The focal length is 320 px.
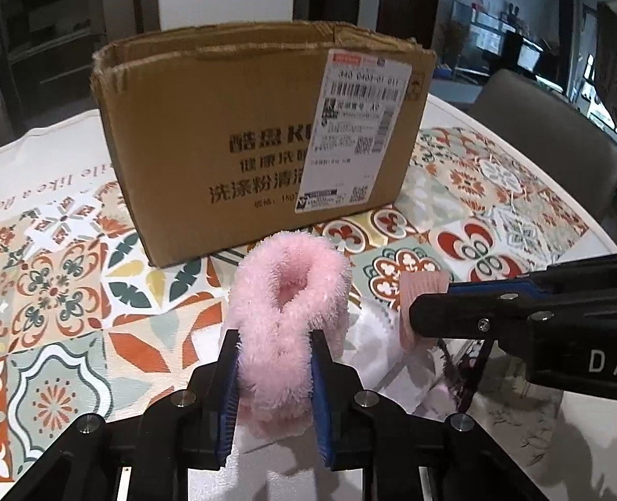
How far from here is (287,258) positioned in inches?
5.51

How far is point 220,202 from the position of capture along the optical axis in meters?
0.204

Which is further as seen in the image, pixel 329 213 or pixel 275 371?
pixel 329 213

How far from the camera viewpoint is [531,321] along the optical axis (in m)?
0.068

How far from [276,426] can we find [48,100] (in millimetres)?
3523

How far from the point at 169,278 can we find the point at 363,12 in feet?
9.445

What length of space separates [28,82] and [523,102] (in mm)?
3610

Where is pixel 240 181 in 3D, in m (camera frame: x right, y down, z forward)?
(-0.043, -0.045, 0.200)

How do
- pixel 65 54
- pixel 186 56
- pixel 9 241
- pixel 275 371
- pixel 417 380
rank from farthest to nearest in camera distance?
pixel 65 54 > pixel 9 241 > pixel 417 380 > pixel 186 56 > pixel 275 371

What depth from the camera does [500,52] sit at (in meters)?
2.606

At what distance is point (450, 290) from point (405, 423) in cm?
7.9

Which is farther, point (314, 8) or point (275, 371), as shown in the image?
point (314, 8)

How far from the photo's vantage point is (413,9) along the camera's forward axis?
2.035m

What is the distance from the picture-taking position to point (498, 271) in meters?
0.260

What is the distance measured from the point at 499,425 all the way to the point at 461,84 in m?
2.966

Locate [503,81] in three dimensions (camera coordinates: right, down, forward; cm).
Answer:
(43.3, -36.3, 52.2)

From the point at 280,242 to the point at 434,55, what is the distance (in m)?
0.190

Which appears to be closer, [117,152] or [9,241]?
[117,152]

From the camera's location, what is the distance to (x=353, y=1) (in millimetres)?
2191

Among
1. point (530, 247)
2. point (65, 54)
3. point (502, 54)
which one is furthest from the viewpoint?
point (502, 54)

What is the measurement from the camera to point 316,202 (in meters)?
0.249

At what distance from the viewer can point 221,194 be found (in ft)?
0.656

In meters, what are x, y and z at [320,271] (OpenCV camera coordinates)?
(0.005, 0.009, 0.135)
